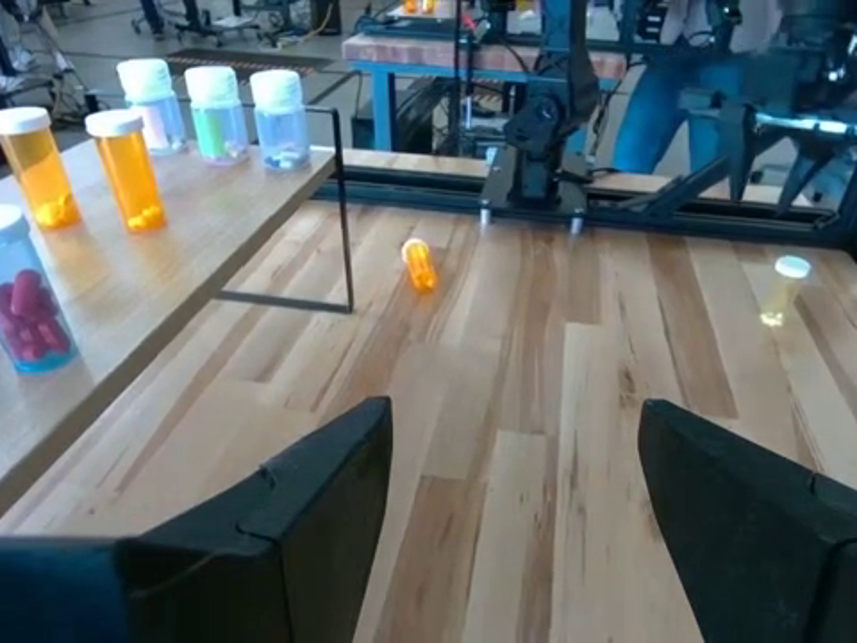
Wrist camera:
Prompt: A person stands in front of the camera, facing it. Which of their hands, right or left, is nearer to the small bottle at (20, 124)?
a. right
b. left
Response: a

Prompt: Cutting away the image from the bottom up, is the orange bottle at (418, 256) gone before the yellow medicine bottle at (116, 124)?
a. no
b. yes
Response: b

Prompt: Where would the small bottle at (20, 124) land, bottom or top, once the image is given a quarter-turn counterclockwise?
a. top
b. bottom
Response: b

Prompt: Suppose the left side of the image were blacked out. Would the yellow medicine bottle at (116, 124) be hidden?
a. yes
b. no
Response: a

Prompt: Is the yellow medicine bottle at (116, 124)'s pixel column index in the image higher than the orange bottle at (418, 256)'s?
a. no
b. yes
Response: a

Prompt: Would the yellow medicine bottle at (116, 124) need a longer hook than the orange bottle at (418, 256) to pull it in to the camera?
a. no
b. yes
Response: a

